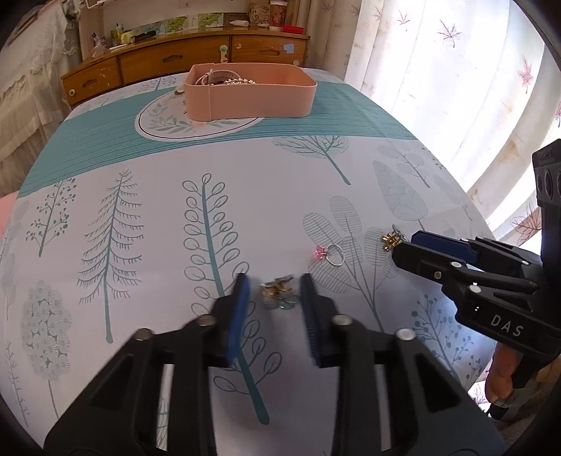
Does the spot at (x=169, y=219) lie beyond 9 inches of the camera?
No.
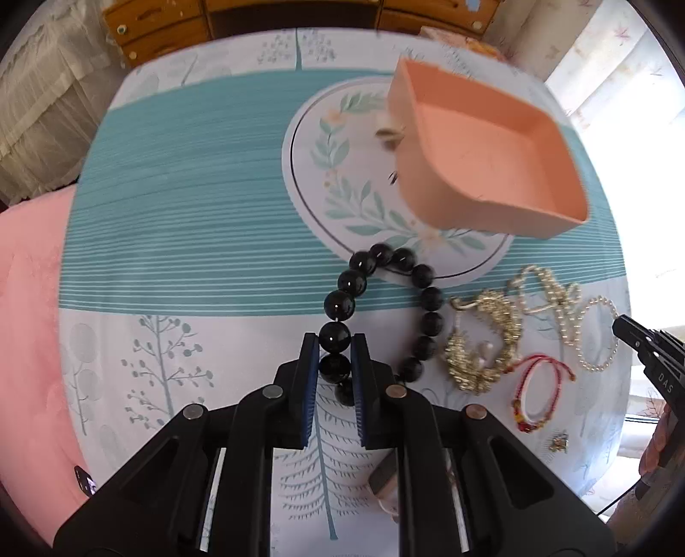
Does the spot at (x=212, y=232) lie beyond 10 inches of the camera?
No.
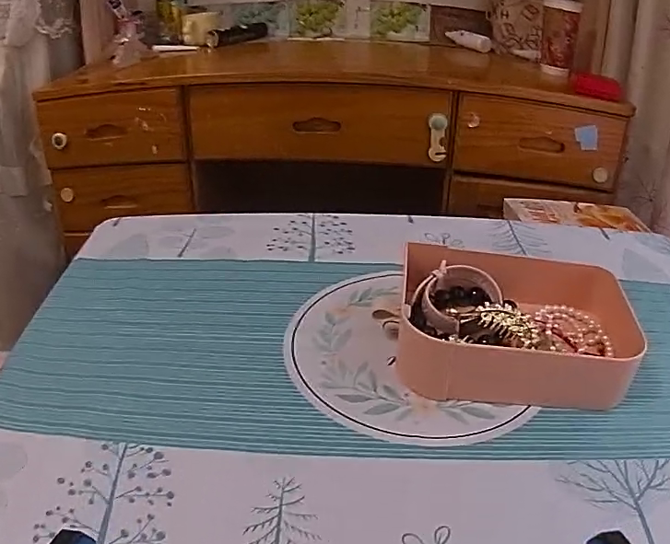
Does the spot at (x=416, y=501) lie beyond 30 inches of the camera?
No.
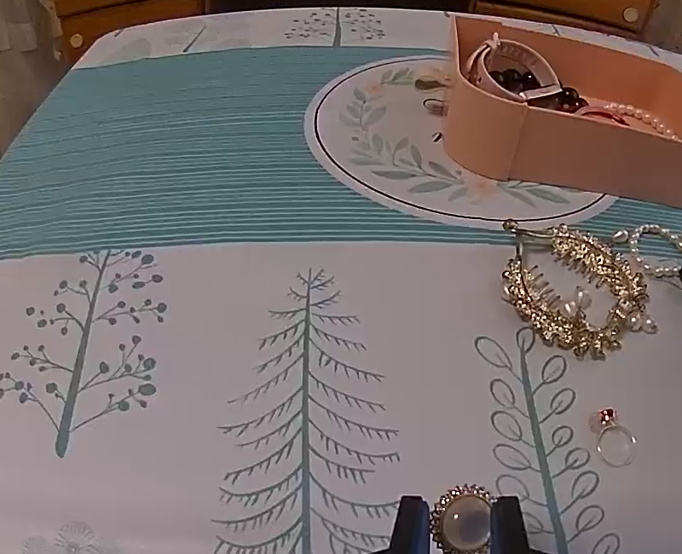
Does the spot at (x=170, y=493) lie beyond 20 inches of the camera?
No.
